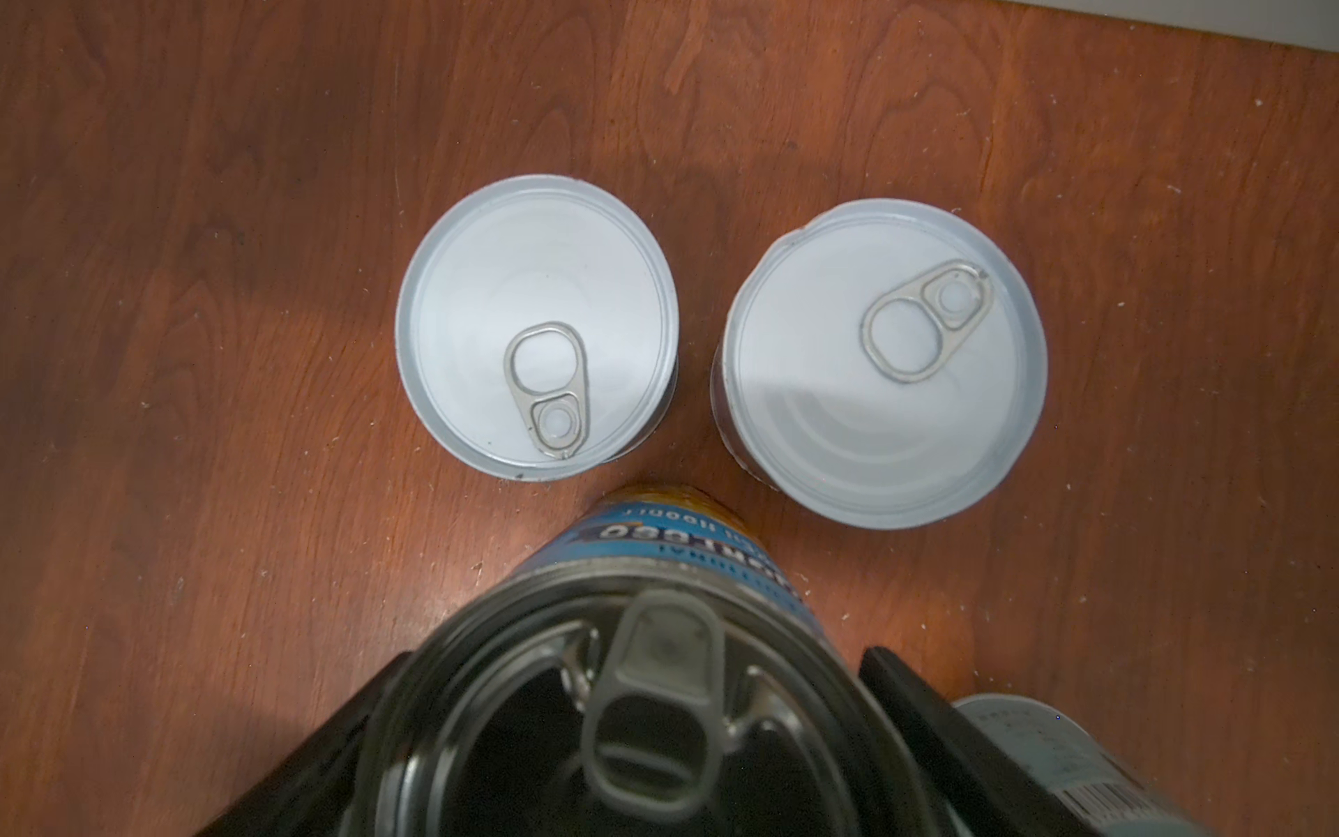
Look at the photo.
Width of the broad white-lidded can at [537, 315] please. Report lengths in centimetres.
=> I'd put it at 7 cm.
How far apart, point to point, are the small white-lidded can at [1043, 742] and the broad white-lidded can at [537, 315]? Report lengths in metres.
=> Approximately 0.19 m.
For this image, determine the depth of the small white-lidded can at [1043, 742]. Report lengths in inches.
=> Estimated at 5 in.
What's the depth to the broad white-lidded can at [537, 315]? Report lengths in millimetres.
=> Depth: 125 mm.
